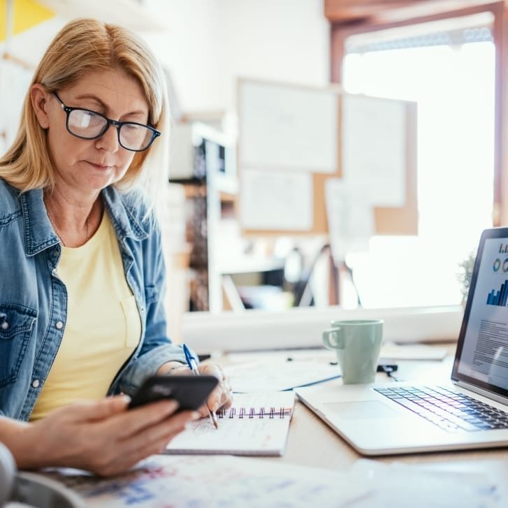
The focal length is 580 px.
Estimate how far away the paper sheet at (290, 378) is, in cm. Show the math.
Endpoints: (228, 380), (340, 370)
True size: about 19.8 cm
Apparent size = sqrt((340 - 228)^2 + (380 - 370)^2) = 112 px
Distance = focal length * true size / apparent size = 580 * 19.8 / 112 = 102.5 cm
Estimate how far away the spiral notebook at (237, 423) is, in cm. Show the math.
Endpoints: (167, 446), (285, 446)
True size: about 14.2 cm
Apparent size = 285 - 167 = 118 px
Distance = focal length * true size / apparent size = 580 * 14.2 / 118 = 69.8 cm
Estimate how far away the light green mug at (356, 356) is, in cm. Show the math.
Endpoints: (352, 320), (352, 384)
True size: about 10.2 cm
Apparent size = 384 - 320 = 64 px
Distance = focal length * true size / apparent size = 580 * 10.2 / 64 = 92.4 cm
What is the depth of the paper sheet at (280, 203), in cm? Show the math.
Endpoints: (239, 200), (312, 200)
True size: about 31.3 cm
Apparent size = 312 - 239 = 73 px
Distance = focal length * true size / apparent size = 580 * 31.3 / 73 = 248.7 cm
